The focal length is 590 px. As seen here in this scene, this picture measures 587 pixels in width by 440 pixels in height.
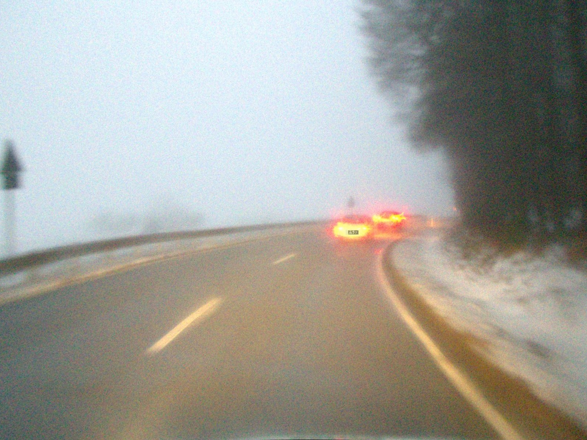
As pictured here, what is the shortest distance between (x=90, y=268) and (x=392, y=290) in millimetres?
7648

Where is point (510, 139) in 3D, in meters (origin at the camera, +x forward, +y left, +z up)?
(19.98, -7.39, 2.59)

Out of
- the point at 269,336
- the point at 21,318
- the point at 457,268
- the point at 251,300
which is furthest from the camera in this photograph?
the point at 457,268

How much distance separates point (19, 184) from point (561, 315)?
11.0 m

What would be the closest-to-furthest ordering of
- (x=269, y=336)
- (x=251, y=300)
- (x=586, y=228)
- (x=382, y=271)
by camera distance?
1. (x=269, y=336)
2. (x=251, y=300)
3. (x=586, y=228)
4. (x=382, y=271)

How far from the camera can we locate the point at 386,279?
14170mm

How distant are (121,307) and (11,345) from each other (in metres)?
2.79

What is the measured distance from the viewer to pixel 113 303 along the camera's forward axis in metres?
9.95

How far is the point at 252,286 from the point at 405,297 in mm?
3199

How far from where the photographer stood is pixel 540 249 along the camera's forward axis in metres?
16.7

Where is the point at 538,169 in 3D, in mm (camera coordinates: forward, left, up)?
(20007, -8337, 1630)

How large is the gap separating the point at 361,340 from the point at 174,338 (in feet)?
7.60

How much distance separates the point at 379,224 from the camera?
4231 cm

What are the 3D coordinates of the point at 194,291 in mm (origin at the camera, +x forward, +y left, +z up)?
(11675, 1940, -1339)

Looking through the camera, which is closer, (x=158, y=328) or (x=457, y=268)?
(x=158, y=328)

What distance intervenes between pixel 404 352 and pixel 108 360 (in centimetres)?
328

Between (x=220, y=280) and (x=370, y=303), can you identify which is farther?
(x=220, y=280)

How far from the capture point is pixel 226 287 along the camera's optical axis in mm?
12141

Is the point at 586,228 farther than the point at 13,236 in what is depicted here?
Yes

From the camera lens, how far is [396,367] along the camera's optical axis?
6.14 metres

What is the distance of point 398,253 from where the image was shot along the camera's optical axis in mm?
22520

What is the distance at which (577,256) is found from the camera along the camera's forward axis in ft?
45.5

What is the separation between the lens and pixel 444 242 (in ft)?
101
